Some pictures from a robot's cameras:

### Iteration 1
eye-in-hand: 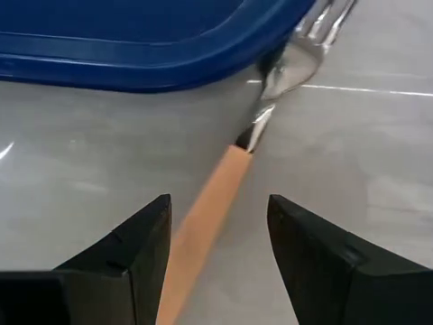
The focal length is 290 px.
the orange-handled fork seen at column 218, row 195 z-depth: 12.3 cm.

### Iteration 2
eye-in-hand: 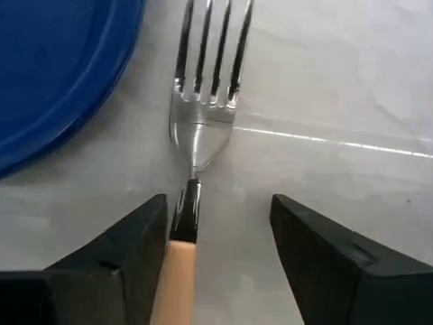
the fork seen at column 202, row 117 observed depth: 10.7 cm.
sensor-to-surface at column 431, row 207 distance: 11.5 cm.

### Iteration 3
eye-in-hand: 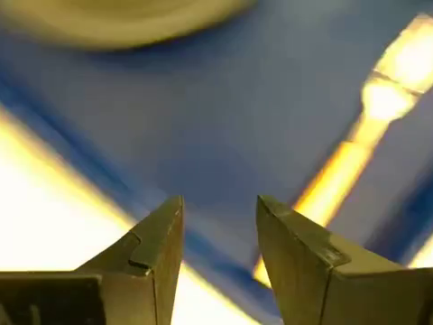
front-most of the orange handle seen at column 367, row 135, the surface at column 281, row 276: The surface at column 281, row 276.
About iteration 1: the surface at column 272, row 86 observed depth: 12.3 cm.
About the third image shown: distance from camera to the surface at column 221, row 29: 21.0 cm.
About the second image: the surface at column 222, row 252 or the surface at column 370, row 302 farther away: The surface at column 222, row 252.
